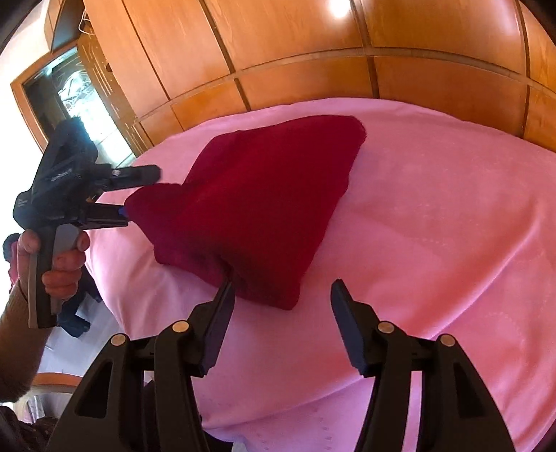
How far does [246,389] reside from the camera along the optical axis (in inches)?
5.10

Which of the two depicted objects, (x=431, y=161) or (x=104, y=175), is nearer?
(x=104, y=175)

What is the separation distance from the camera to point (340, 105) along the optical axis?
0.436m

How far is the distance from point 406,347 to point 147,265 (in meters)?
0.302

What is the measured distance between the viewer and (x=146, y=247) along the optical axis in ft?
0.950

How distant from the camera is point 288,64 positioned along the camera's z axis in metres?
0.474

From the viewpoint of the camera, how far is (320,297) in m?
0.168

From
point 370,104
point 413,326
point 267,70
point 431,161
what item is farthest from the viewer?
point 267,70

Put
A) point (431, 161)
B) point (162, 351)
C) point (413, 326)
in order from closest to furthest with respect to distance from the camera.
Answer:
1. point (162, 351)
2. point (413, 326)
3. point (431, 161)

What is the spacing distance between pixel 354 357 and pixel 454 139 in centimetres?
36.7

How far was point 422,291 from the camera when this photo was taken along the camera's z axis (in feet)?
0.460

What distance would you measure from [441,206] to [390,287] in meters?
0.113

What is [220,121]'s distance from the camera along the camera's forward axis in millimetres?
611

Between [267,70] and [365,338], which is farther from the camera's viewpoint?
[267,70]

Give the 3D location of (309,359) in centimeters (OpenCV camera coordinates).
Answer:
(2.3, 9.4, 13.6)

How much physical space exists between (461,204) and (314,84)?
1.543 ft

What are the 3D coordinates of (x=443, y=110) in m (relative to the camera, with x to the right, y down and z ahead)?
(0.370, -0.262, 0.344)

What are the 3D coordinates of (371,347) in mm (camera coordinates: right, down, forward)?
(34, 44, 68)

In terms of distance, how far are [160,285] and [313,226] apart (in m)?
0.191

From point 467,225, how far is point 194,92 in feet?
2.779

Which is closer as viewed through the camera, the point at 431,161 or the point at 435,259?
the point at 435,259

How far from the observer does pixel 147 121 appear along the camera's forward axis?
872 mm

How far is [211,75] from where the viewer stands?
0.585 m
